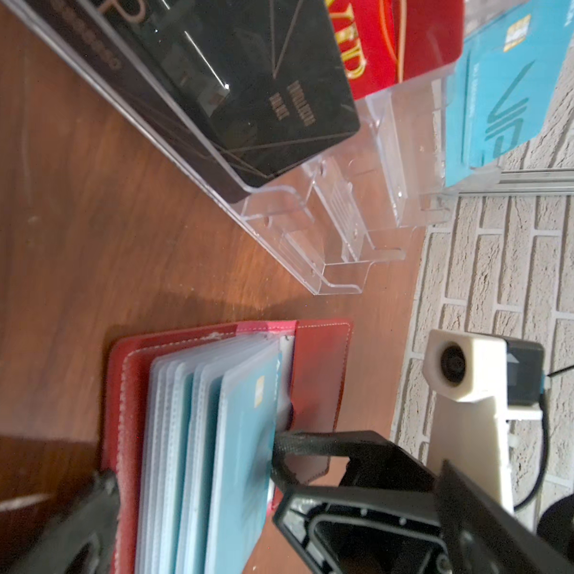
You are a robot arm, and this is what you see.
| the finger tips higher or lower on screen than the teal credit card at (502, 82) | lower |
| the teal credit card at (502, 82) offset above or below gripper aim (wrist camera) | up by 10.5 cm |
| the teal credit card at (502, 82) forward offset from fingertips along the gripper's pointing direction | 10.9 cm |
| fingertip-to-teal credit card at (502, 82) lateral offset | right by 10.4 cm |
